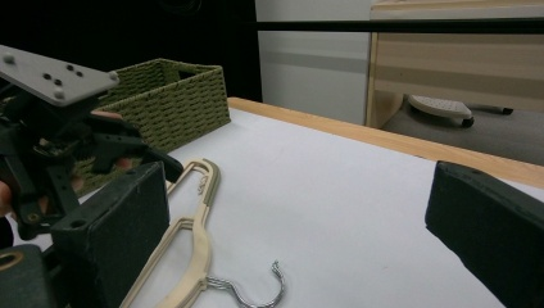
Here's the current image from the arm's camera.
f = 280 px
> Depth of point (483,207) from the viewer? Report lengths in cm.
7.5
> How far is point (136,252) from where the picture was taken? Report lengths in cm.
7.4
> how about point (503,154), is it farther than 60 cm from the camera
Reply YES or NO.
YES.
